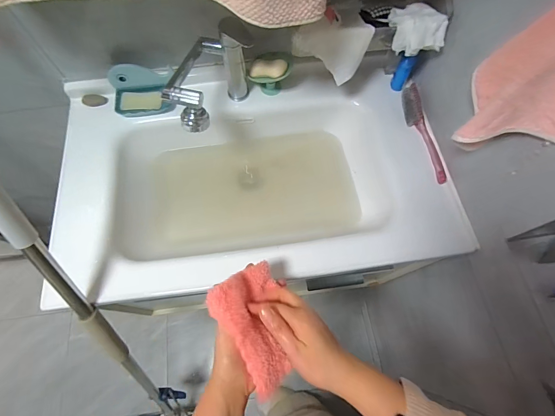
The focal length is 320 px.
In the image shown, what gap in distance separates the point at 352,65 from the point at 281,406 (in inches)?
43.78

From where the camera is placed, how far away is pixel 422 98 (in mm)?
692

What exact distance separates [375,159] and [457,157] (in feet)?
0.547

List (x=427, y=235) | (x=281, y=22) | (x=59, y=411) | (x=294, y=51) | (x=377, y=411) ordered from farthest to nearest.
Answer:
(x=59, y=411) > (x=427, y=235) > (x=294, y=51) > (x=281, y=22) > (x=377, y=411)

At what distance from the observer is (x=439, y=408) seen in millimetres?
353

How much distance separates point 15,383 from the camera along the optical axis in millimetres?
1210

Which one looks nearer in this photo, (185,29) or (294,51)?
(294,51)

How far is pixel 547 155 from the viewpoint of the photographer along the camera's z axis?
0.435m

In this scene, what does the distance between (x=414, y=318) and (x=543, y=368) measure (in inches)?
14.69

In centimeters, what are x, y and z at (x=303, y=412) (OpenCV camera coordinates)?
(8.3, 68.1, 111.9)

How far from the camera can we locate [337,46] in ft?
1.841

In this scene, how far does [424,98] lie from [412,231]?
0.949 feet

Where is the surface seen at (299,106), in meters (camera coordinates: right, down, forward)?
(0.052, -0.244, 0.741)

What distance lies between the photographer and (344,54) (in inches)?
22.56

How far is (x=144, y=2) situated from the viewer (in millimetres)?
647

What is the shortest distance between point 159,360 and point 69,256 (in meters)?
0.769

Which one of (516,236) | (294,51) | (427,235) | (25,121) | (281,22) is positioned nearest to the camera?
(281,22)

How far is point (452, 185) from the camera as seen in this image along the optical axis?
639 millimetres

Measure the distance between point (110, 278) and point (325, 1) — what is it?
1.884ft

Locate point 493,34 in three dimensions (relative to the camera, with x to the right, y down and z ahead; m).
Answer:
(0.324, -0.263, 0.474)

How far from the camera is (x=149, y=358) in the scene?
1216 mm

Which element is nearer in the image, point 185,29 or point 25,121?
point 185,29
